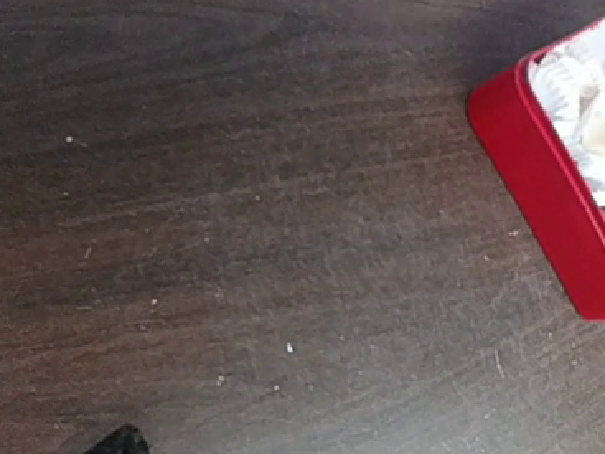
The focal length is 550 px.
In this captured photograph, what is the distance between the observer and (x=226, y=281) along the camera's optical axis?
10.87 inches

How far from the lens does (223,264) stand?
10.91 inches

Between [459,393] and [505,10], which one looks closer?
[459,393]

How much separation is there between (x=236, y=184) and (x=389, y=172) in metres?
0.089

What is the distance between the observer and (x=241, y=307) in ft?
0.905

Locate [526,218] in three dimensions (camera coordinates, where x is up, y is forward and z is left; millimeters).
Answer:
(4, 334, -142)

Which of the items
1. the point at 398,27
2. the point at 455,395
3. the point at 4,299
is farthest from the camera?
the point at 398,27

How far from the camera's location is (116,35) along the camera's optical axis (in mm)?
277

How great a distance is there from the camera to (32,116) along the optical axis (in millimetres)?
258

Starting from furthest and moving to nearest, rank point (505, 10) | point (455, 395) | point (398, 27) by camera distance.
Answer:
point (505, 10)
point (398, 27)
point (455, 395)

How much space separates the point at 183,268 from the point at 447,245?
0.495 ft

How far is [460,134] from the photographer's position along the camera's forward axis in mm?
333

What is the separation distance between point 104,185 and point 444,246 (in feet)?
0.626

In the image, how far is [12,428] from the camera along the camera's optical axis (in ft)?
0.764

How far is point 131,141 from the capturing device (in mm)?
272

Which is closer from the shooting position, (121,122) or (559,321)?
(121,122)

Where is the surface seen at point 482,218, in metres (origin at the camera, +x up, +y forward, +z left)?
(0.004, 0.328, -0.110)

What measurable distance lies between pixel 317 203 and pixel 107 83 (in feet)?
0.422

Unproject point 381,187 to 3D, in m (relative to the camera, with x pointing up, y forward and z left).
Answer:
(0.022, 0.310, -0.045)

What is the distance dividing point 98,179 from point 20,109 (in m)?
0.056

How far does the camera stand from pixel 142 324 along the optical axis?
261 mm

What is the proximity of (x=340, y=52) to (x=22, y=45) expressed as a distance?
0.596ft

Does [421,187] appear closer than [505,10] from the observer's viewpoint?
Yes
